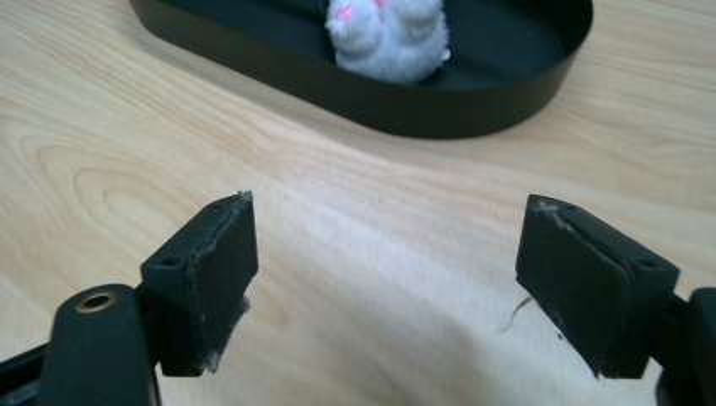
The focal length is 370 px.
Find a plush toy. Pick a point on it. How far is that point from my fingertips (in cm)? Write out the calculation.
Where the fingertips would meet: pixel (386, 224), depth ~ 11.2 cm
Plush toy: pixel (389, 32), depth ~ 17.0 cm
Forward = object depth - fingertip depth = 17.0 - 11.2 = 5.8 cm
Right of the fingertips ~ 0.6 cm
Down from the fingertips ~ -8.5 cm
Total distance = sqrt(forward**2 + right**2 + down**2) = sqrt(5.8**2 + 0.6**2 + (-8.5)**2) = 10.3 cm
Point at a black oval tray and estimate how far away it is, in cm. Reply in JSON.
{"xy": [515, 38], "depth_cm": 21.4}
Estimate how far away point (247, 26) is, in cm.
22.9
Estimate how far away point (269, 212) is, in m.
0.15
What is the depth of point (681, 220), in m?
0.15
